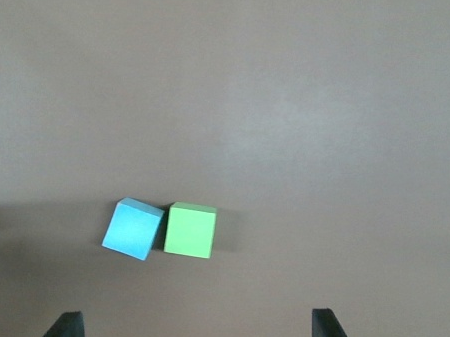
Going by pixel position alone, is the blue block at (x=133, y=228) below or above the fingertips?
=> In the picture, the blue block at (x=133, y=228) is above the fingertips.
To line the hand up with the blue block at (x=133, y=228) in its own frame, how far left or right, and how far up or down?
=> Aligning the claw with the blue block at (x=133, y=228) in gripper coordinates takes 105 mm left and 50 mm down.
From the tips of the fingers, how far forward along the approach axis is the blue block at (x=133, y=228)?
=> Roughly 337 mm.
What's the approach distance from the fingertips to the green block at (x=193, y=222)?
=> The green block at (x=193, y=222): 339 mm.
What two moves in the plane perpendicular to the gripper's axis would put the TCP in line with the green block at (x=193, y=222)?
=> The gripper should go 27 mm left and 42 mm down.
